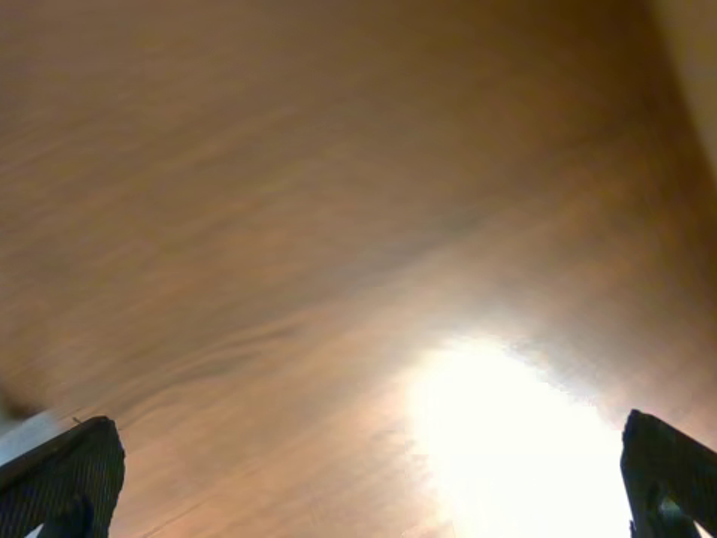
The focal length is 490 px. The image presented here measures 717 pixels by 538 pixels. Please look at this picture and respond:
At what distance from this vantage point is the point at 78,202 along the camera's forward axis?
0.306 meters

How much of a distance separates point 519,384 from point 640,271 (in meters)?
0.144

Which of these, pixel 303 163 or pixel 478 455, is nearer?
pixel 303 163

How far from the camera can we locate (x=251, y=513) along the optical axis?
1.128 ft

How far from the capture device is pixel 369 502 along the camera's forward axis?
1.196ft

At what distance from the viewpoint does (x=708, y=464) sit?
7.2 cm

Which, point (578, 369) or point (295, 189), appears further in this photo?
point (578, 369)

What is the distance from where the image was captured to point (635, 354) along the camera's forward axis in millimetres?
414

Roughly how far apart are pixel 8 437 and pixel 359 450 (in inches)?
9.14

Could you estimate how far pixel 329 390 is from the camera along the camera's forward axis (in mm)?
352

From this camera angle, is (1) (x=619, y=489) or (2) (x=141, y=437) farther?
(2) (x=141, y=437)

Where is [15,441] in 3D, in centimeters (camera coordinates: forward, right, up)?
(30.4, -21.9, -11.0)

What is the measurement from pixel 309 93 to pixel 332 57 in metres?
0.030

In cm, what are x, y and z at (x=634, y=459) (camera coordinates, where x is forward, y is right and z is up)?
(8.9, 5.0, -3.5)

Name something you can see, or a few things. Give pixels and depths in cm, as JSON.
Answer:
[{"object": "bright glare", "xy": [507, 434], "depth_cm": 38.9}]

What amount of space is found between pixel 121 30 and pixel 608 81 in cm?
36.5

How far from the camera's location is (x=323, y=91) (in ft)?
1.109

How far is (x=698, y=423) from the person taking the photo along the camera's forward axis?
434 millimetres
